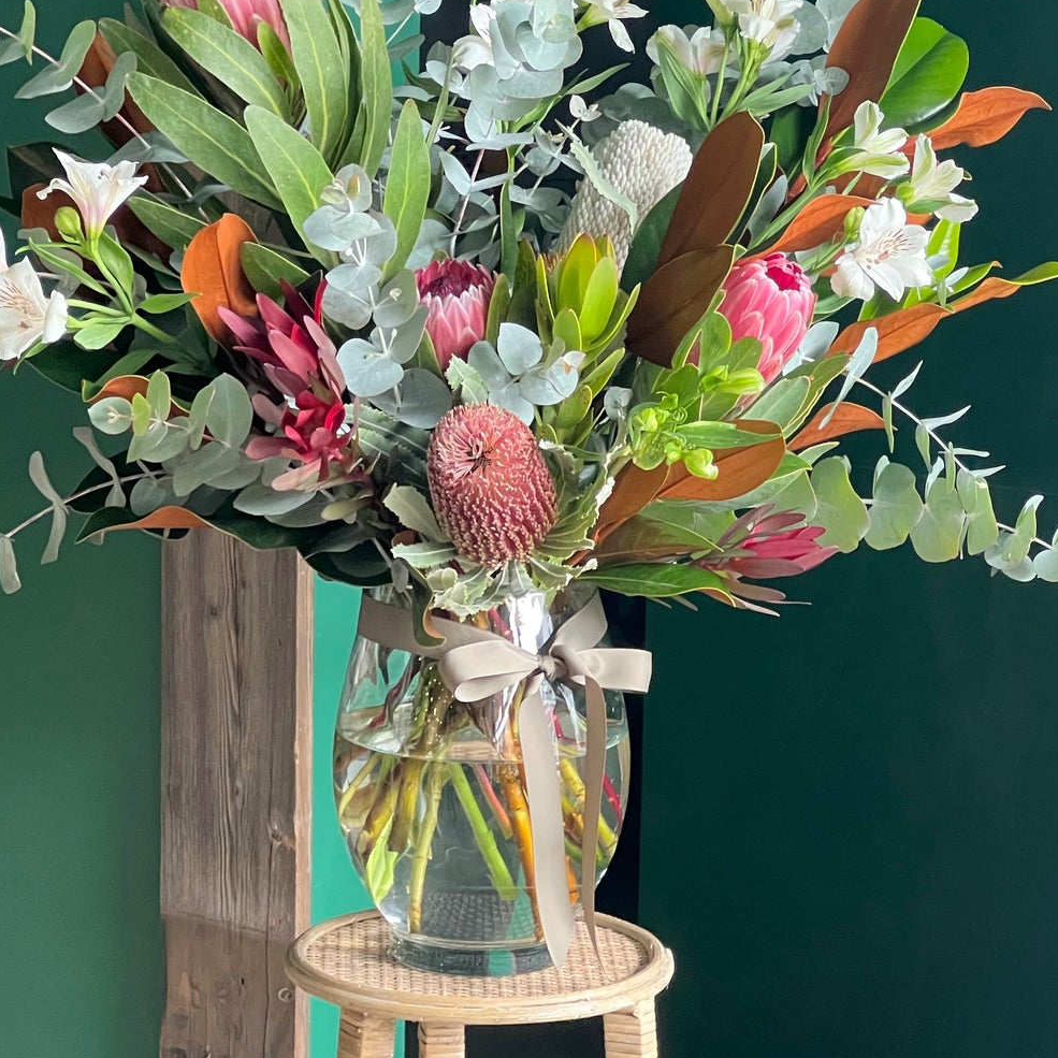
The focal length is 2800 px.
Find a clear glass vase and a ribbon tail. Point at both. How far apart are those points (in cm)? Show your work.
Clear glass vase: pixel (465, 799), depth ≈ 199.4 cm
Ribbon tail: pixel (592, 800), depth ≈ 196.3 cm
Gap in the image plane ≈ 8.9 cm
Depth gap = 199.4 − 196.3 = 3.1 cm
Straight-line distance = √(gap in the image plane² + depth gap²) = √(8.9² + 3.1²) = 9.4 cm
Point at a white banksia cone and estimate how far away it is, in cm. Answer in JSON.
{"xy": [631, 176], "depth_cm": 193.2}
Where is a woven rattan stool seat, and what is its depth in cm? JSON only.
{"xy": [468, 998], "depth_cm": 199.4}
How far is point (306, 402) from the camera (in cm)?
186.0
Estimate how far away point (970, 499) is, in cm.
193.5
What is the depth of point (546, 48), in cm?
188.0
